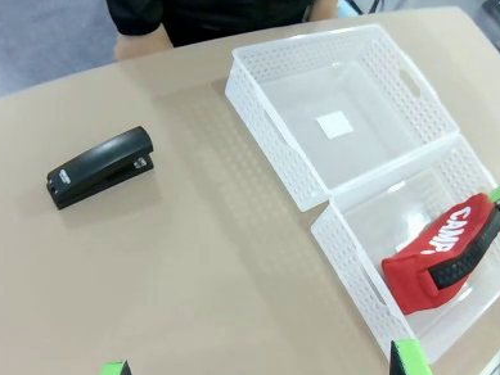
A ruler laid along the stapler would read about 4.7 inches.
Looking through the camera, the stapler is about 18.1 inches away.
